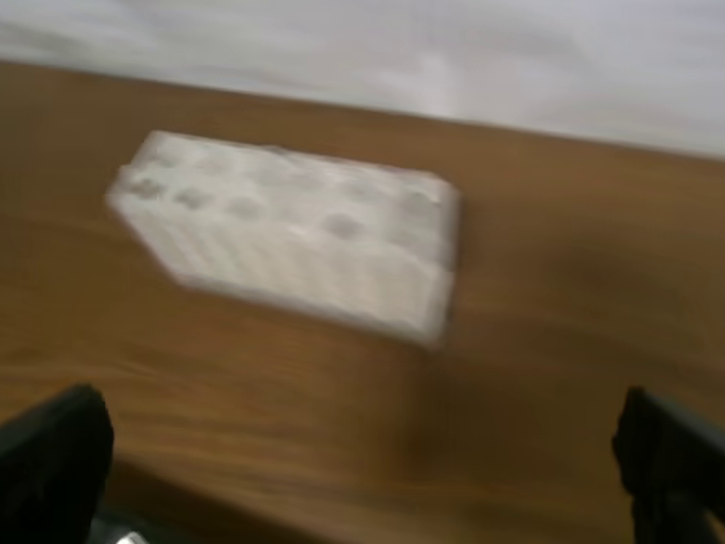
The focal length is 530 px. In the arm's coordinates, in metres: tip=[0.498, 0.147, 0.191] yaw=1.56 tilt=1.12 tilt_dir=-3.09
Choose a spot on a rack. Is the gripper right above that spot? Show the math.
Rack: pixel (292, 238)
Where the gripper would land: below the image
Gap right in the image ~ -0.050 m
Gap up in the image ~ 0.129 m
Image right, in the arm's axes = (cos(yaw), sin(yaw)) = (cos(1.56), sin(1.56)) = (0.011, 1.000)
Image up, in the arm's axes = (-sin(yaw), cos(yaw)) = (-1.000, 0.011)
Move = gap right * image right + gap up * image up = -0.050 * (0.011, 1.000) + 0.129 * (-1.000, 0.011) = (-0.130, -0.049) m
Target = tip + move = (0.498, 0.147) + (-0.130, -0.049) = (0.368, 0.098) m
Length of the move = sqrt((-0.130)**2 + (-0.049)**2) = 0.139 m
Lined up (within 0.02 m)? 0.139 >= 0.02, so no
